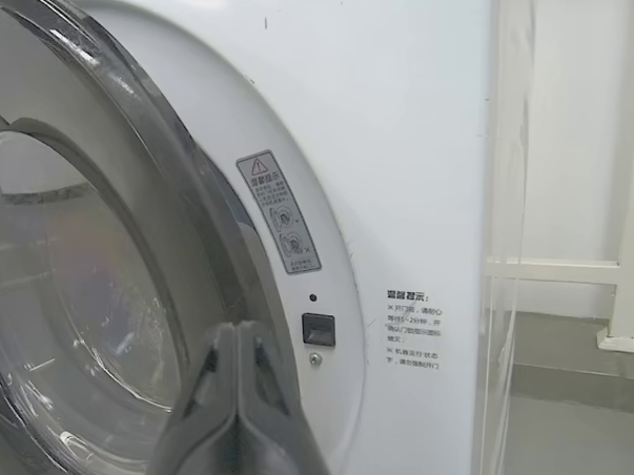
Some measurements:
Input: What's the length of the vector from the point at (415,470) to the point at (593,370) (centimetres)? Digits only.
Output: 74.4
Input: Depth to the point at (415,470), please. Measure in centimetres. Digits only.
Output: 31.8
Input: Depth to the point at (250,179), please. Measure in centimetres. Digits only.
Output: 31.9
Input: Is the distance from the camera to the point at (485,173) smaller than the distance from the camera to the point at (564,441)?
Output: yep
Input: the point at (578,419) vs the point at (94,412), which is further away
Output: point at (578,419)
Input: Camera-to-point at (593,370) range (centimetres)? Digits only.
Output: 94.4
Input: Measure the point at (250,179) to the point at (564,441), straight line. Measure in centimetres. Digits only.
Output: 78.3
